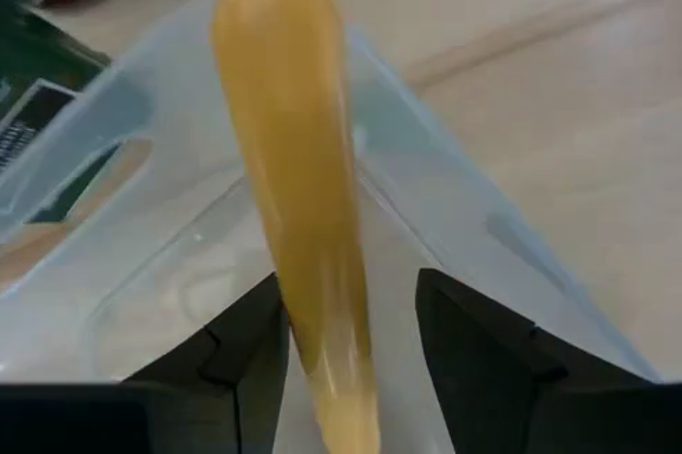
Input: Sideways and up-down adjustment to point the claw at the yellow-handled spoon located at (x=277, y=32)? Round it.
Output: Left 2 centimetres; up 6 centimetres
